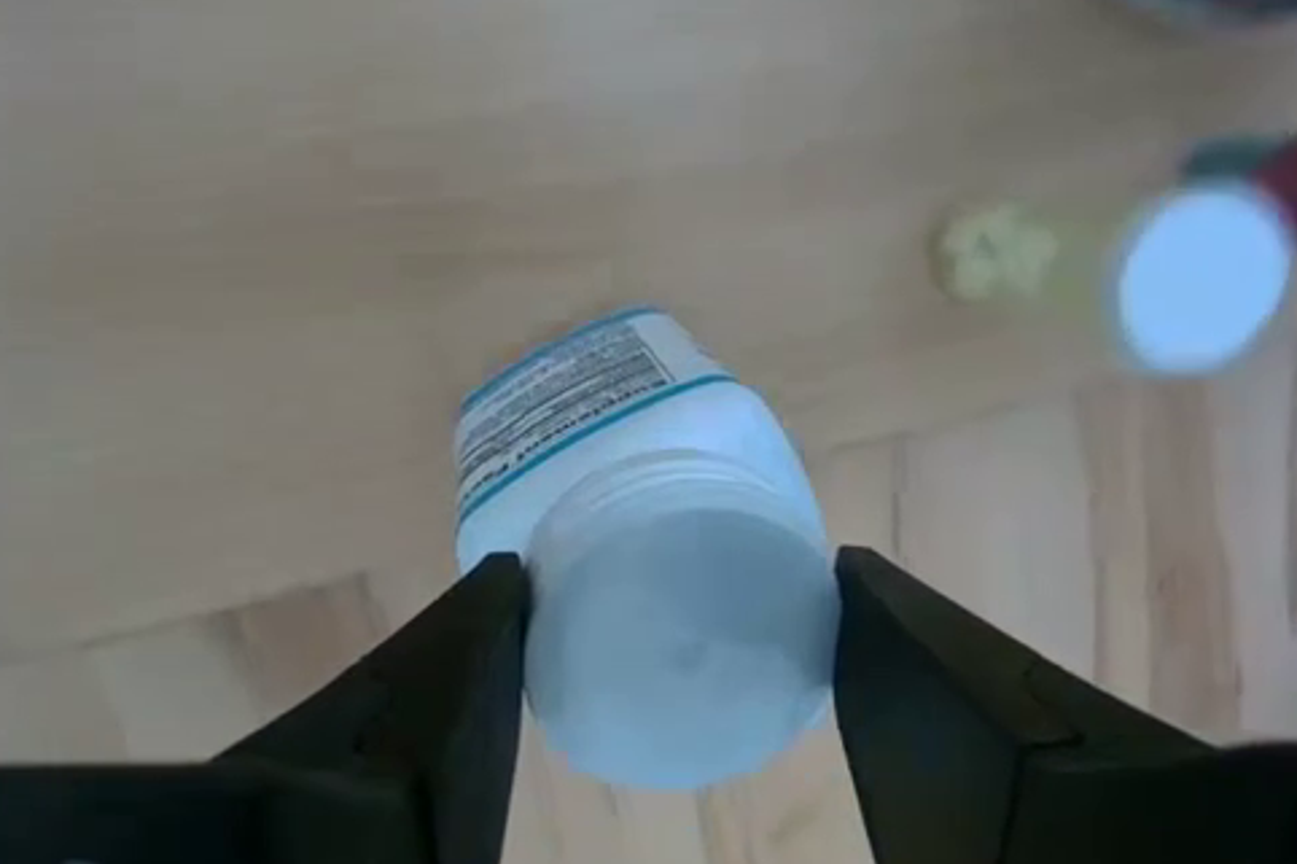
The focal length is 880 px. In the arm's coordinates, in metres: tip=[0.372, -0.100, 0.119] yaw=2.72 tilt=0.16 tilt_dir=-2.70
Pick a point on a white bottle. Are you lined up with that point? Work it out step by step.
White bottle: at (596, 510)
Going straight down, the gripper lands at: (670, 589)
Error right in the picture: about -0.010 m
Error up in the picture: about 0.013 m
Picture right, in the arm's axes = (cos(yaw), sin(yaw)) = (cos(2.72), sin(2.72)) = (-0.912, 0.409)
Picture up, in the arm's axes = (-sin(yaw), cos(yaw)) = (-0.409, -0.912)
Move = error right * picture right + error up * picture up = -0.010 * (-0.912, 0.409) + 0.013 * (-0.409, -0.912) = (0.004, -0.016) m
Goal = tip + move = (0.372, -0.100) + (0.004, -0.016) = (0.376, -0.116) m
Length of the move = sqrt(0.004^2 + (-0.016)^2) = 0.016 m
Lined up (within 0.02 m)? 0.016 < 0.02, so yes
